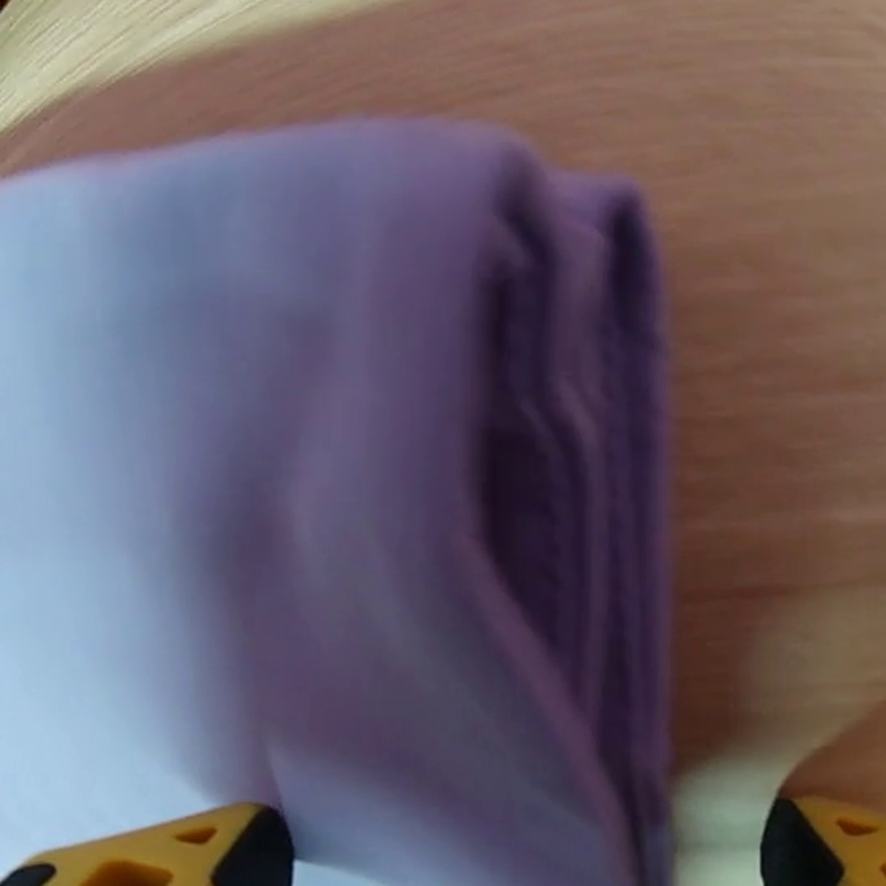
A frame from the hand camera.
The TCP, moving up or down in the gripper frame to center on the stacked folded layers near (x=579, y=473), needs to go 2.0 inches up.
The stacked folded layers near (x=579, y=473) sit 2.1 inches from the gripper's fingertips.
